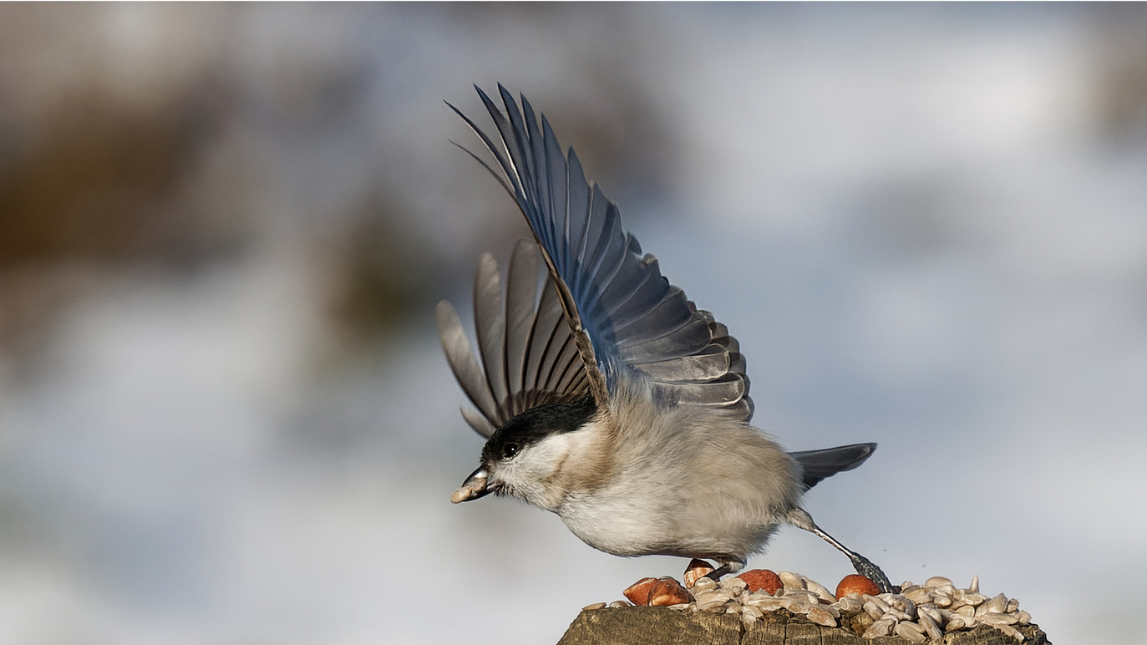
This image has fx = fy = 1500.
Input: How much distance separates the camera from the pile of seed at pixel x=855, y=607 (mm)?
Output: Approx. 362 mm.
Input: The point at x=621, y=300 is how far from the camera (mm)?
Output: Approx. 503 mm.
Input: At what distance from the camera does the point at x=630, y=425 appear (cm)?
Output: Approx. 48.2 cm.
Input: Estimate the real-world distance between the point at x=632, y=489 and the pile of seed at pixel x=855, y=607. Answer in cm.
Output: Approx. 12.6 cm.
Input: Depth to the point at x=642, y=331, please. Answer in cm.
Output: Approx. 51.0 cm.
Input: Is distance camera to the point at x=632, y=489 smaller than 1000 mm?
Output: Yes.
